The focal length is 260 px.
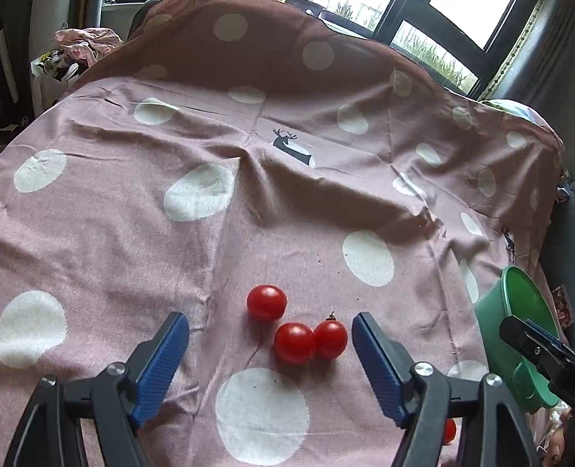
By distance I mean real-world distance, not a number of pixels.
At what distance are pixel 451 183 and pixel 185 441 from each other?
0.640 meters

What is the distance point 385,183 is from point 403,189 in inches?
1.17

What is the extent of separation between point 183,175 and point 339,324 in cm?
19.5

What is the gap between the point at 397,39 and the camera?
950 mm

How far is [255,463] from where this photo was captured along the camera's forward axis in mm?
114

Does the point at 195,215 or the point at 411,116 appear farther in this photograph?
the point at 411,116

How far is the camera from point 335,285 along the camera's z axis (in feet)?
0.777

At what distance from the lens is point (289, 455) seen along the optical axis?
0.128m

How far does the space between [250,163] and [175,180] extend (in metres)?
0.076

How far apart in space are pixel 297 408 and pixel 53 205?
0.272 m

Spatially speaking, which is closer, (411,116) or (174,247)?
(174,247)

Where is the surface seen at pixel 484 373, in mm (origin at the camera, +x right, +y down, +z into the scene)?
(206, 139, 184)

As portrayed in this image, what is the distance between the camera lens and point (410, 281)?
276 millimetres

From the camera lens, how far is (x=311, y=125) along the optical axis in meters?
0.421

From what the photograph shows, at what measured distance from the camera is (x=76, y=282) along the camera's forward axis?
148mm

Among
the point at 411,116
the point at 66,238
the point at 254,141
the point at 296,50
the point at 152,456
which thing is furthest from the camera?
the point at 411,116

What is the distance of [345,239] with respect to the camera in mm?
281

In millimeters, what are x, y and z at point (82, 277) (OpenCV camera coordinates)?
(-154, 31, 152)

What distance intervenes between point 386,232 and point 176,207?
0.768ft

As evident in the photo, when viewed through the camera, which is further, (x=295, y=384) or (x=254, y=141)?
(x=254, y=141)

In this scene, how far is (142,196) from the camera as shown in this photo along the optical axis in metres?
0.217

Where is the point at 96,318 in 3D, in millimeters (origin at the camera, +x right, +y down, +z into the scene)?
(-132, 58, 140)

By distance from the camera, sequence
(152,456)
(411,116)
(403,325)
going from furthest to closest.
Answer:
(411,116)
(403,325)
(152,456)
